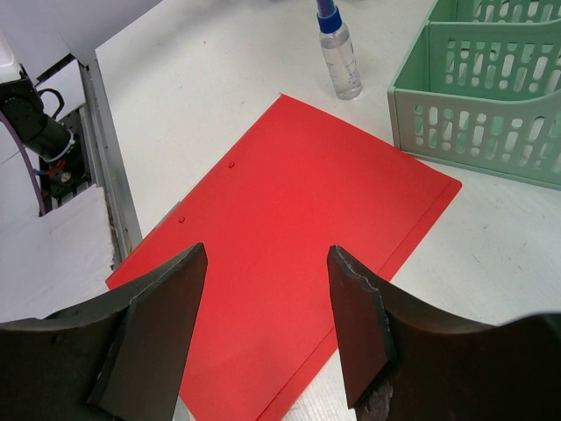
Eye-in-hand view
Looking down the gripper's axis, how far ahead of the tips is the bottle near <336, 43>? Answer in inches. Roughly is fine. Format: JSON
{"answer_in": 11}
The bottle near <336, 43> left of the gripper? Format: JSON
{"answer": false}
